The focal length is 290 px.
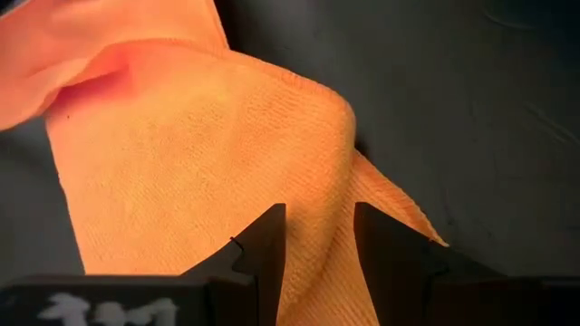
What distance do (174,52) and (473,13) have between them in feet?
0.518

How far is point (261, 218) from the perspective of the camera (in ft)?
0.292

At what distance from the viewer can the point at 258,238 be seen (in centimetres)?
7.5

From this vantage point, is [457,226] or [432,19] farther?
[432,19]

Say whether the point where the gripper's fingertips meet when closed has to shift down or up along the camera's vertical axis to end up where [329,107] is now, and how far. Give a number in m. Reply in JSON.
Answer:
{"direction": "up", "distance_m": 0.043}

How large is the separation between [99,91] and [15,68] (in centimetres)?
8.5

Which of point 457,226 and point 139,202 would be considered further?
point 139,202

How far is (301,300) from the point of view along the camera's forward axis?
11.0cm

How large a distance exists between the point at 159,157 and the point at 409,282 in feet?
0.447

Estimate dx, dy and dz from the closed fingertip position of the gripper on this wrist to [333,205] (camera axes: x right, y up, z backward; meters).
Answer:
(0.006, 0.003, -0.005)

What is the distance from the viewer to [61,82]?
20.2 centimetres

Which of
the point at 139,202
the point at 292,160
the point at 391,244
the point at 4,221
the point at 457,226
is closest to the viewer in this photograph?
the point at 391,244

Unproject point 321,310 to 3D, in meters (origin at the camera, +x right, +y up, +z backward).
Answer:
(0.011, -0.054, -0.108)

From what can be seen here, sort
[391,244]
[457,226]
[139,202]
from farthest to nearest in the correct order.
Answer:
[139,202] → [457,226] → [391,244]

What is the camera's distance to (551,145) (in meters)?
0.099

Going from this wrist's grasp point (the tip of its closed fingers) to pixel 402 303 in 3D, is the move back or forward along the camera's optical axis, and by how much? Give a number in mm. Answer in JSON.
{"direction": "back", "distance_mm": 40}

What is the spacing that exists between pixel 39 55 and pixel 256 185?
0.692 ft

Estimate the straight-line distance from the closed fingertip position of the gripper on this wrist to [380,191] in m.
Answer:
0.026

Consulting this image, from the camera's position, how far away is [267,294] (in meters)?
0.071

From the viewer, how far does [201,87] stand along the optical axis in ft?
0.521

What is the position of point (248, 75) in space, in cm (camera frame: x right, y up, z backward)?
(-2.1, 4.5, -14.7)

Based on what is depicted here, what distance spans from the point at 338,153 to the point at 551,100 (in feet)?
0.254

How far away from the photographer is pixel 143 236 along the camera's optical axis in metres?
0.145

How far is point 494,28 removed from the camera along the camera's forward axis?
12.2cm

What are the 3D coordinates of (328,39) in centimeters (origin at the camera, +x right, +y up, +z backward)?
(2.0, 6.9, -16.0)

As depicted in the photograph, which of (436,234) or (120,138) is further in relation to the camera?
(120,138)

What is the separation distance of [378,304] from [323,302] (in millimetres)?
29
